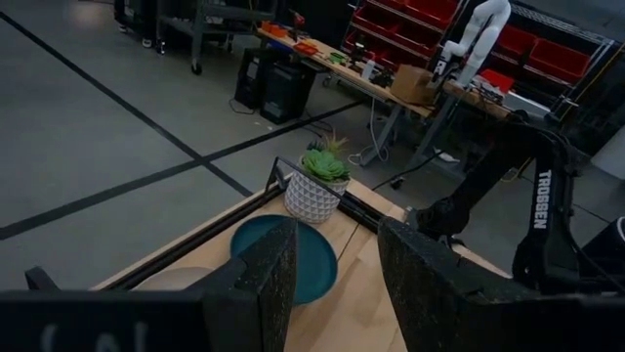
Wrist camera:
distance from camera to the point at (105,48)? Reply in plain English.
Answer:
I'd say 3.42 metres.
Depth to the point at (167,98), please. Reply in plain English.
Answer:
It's roughly 2.97 metres from the lens.
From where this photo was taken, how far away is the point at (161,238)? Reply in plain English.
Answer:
That's 1.68 metres.
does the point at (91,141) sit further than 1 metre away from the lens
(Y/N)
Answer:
Y
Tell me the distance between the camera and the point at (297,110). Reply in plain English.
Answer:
It's roughly 3.47 metres from the lens.
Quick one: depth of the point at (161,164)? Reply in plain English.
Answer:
Somewhere near 2.18 metres.
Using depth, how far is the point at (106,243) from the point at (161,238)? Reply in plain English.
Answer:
Just about 0.25 metres.
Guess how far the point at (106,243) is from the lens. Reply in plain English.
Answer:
I'd say 1.55 metres.
